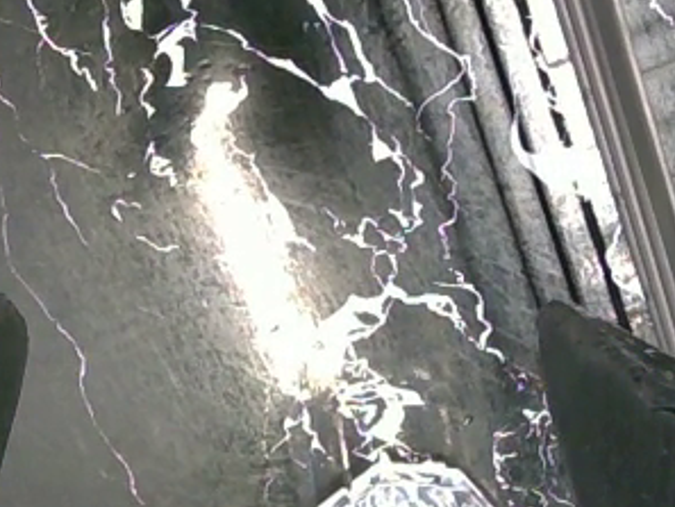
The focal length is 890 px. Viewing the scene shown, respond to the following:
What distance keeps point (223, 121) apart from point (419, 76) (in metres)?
0.057

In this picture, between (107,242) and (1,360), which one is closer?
(1,360)

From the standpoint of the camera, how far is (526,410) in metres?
0.286

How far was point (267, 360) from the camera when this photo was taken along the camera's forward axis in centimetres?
27.7

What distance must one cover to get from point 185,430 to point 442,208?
0.108 metres

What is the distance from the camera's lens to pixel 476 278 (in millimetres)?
271

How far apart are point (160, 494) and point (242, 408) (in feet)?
0.138

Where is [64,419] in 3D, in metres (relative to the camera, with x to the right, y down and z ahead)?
(-0.087, 0.053, 0.281)

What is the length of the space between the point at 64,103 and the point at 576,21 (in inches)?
5.73

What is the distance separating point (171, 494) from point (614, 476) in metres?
0.201

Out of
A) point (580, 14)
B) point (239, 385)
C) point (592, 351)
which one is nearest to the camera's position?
point (592, 351)

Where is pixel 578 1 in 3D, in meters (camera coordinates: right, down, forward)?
(0.066, -0.070, 0.244)

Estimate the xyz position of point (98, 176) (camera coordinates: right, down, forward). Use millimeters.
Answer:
(-70, -23, 255)

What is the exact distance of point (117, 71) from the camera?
245 millimetres

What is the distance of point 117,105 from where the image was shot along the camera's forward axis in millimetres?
248

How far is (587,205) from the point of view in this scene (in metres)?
0.264

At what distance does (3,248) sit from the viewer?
0.261 m

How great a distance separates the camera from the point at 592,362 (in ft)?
0.421

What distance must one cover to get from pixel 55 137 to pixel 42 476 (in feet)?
0.371

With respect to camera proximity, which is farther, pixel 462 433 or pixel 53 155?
pixel 462 433

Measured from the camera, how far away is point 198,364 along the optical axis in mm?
276

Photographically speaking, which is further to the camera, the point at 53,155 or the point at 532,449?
the point at 532,449

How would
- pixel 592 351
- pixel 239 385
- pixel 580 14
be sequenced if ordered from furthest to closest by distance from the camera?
pixel 239 385, pixel 580 14, pixel 592 351
